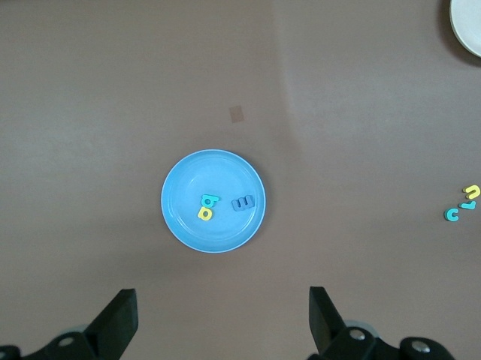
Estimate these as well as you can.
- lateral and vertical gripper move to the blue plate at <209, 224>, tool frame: Left by 6 cm, then down by 5 cm.
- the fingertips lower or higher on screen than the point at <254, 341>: Higher.
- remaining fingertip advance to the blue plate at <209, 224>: 40 cm.
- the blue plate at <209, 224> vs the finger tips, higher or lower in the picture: Higher.
